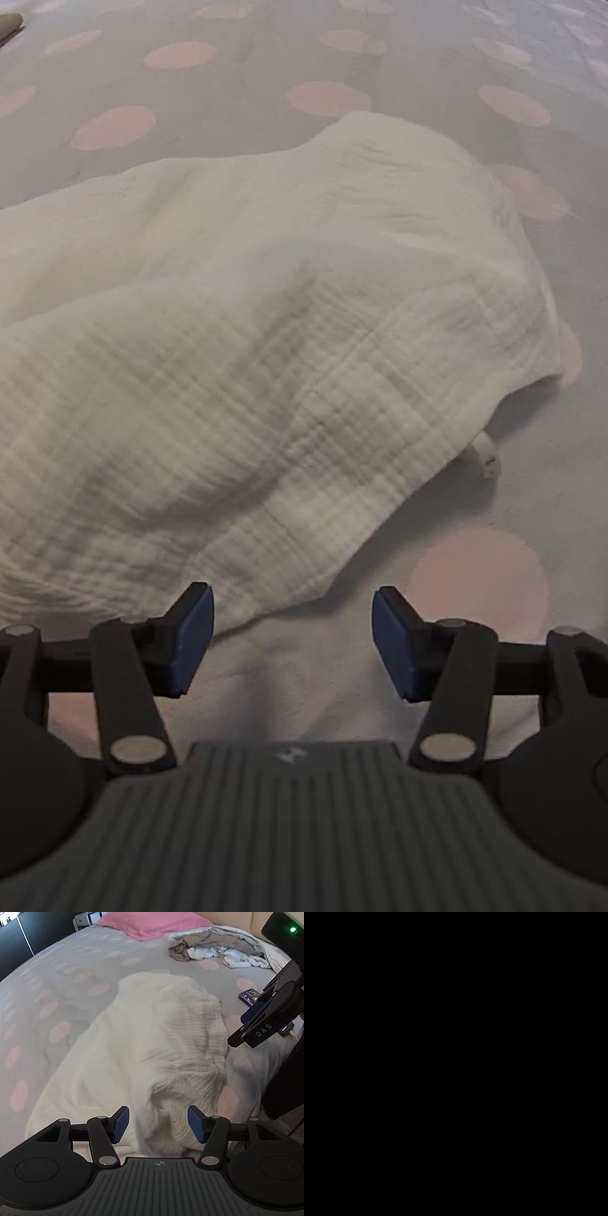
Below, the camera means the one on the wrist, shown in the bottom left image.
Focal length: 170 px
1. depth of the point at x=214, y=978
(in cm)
44.8
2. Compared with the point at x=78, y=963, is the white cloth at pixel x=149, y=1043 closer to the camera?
yep
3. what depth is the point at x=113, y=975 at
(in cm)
52.2
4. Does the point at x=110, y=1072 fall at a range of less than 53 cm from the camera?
yep
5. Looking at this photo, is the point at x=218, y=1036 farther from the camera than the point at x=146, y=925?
nope
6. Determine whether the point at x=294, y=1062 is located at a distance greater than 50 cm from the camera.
nope
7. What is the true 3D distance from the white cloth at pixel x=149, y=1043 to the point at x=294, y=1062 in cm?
26.9
